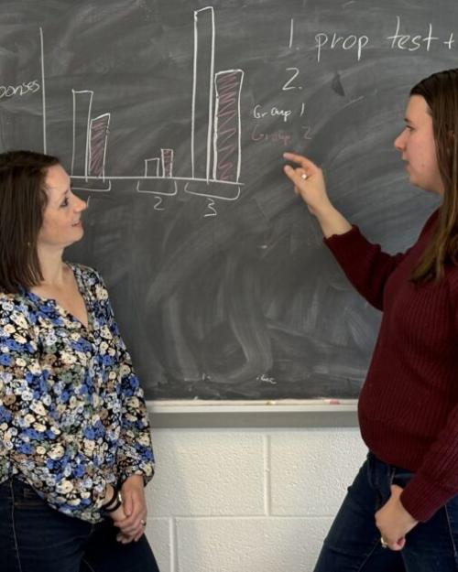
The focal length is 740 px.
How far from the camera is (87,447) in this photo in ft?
5.40

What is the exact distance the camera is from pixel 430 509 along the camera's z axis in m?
1.37

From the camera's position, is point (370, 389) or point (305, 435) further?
point (305, 435)

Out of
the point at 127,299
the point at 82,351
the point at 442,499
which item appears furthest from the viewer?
the point at 127,299

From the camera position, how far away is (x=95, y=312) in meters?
1.75

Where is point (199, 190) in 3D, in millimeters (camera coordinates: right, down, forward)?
(-75, -241, 1869)

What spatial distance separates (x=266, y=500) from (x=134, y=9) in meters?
1.33

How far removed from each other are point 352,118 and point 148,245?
60 centimetres

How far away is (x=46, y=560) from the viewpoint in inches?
63.3

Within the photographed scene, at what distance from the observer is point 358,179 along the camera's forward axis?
1.84 m

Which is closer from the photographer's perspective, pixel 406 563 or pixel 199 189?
pixel 406 563

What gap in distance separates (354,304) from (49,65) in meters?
0.98

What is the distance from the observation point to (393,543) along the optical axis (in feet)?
4.77

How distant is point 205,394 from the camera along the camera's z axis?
194 cm

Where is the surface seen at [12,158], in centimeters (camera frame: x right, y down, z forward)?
(-49, -29, 167)

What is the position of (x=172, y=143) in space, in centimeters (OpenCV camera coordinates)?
(-14, -36, 186)

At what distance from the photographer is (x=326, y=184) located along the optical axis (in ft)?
6.07

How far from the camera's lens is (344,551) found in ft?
5.52

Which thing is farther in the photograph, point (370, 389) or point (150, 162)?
point (150, 162)

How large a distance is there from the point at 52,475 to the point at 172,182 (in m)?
0.77

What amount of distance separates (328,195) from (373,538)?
821mm

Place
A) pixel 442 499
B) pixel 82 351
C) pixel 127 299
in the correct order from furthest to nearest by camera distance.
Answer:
pixel 127 299 > pixel 82 351 > pixel 442 499

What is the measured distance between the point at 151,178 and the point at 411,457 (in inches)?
36.5
